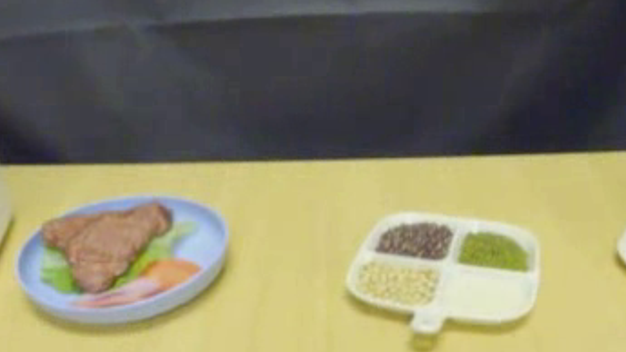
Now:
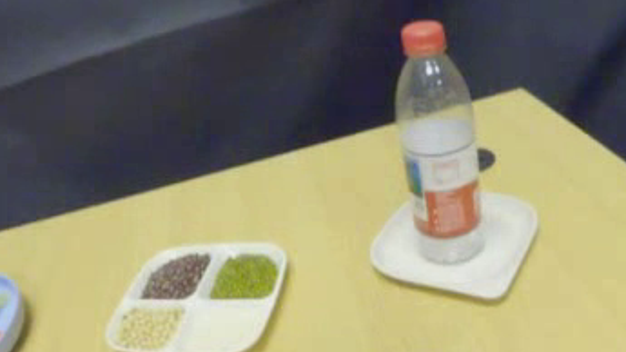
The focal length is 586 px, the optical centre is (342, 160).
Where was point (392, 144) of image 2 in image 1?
[597, 167]
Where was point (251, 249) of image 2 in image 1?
[494, 228]
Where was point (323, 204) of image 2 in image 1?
[548, 204]
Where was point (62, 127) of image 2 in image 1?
[258, 79]
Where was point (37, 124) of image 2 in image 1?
[232, 68]
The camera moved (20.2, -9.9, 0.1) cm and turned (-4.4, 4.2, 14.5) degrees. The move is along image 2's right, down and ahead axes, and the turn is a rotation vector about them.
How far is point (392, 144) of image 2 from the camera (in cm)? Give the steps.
In image 1: (597, 167)
Lens distortion: too large to triangulate
Depth by eye ~ 72.7 cm
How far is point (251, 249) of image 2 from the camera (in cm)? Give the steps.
In image 1: (494, 228)
Lens distortion: too large to triangulate
Depth by eye ~ 55.4 cm
